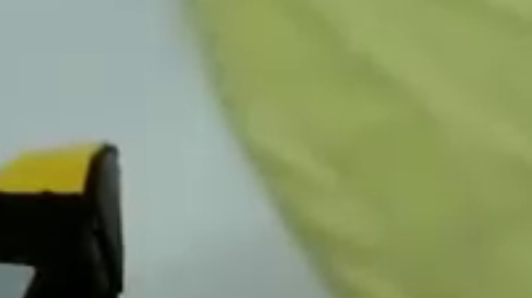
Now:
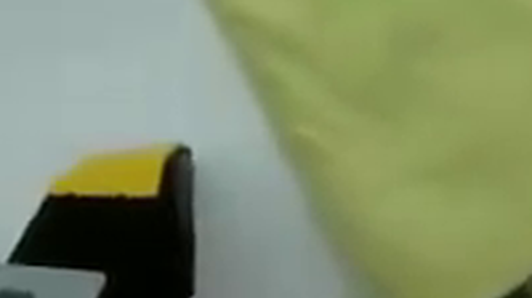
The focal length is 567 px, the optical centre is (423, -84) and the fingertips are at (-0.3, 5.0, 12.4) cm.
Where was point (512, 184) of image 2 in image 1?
out of view
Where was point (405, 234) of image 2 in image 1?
out of view
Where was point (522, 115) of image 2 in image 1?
out of view
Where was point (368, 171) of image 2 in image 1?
out of view
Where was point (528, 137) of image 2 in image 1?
out of view
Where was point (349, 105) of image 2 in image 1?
out of view
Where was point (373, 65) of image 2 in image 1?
[432, 261]
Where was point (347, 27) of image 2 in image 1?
[405, 226]
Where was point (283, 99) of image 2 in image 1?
out of view
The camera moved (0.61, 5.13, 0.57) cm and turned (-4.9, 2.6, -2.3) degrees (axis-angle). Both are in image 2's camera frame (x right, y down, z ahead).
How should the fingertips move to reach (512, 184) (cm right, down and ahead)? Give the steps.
Match in image 1: out of view, so can't triangulate
Depth ≈ 13.9 cm
Right of the camera ≈ 2.4 cm
Down from the camera ≈ 7.2 cm
Offset = (right, down, depth) − fingertips = (2.4, 7.2, 13.9) − (-0.3, 5.0, 12.4) = (2.7, 2.2, 1.5) cm
If I closed now, would that point be between the fingertips? no
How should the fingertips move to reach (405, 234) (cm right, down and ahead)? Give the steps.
Match in image 1: out of view, so can't triangulate
Depth ≈ 12.2 cm
Right of the camera ≈ -0.4 cm
Down from the camera ≈ 7.7 cm
Offset = (right, down, depth) − fingertips = (-0.4, 7.7, 12.2) − (-0.3, 5.0, 12.4) = (-0.1, 2.7, -0.2) cm
If I closed now, would that point be between the fingertips? no
